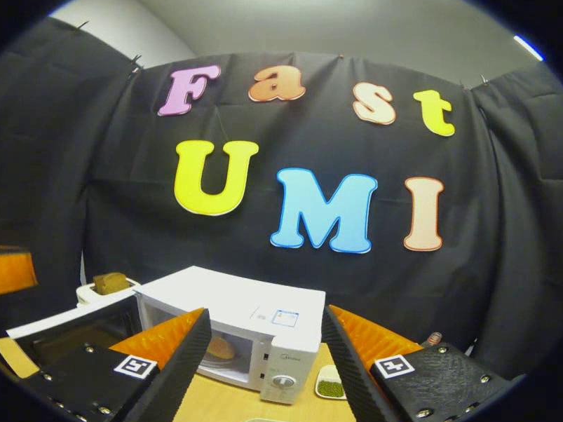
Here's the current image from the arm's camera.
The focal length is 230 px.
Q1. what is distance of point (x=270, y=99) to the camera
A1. 0.792m

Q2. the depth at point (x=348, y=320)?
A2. 0.126m

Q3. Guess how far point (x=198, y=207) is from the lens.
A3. 0.771m

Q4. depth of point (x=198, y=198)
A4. 0.773m

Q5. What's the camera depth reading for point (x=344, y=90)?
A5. 0.775m

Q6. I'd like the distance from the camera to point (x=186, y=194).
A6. 0.775m

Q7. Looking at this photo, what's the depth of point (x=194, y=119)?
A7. 0.796m

